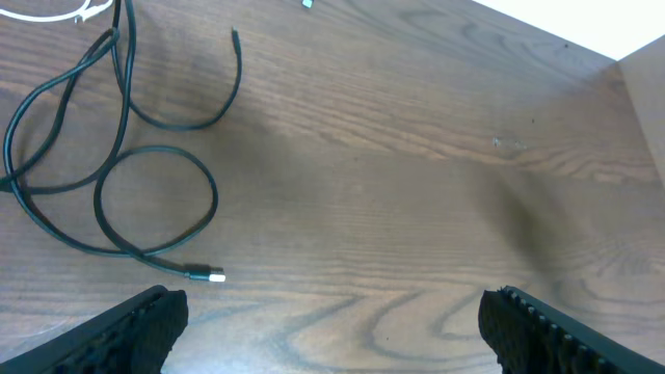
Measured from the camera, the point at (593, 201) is 626 mm away.
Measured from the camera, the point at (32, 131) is 287 mm away.
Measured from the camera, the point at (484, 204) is 498 mm away.
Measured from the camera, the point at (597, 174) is 661 mm away.
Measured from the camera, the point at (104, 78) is 324 mm away.
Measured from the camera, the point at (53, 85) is 286 mm away.
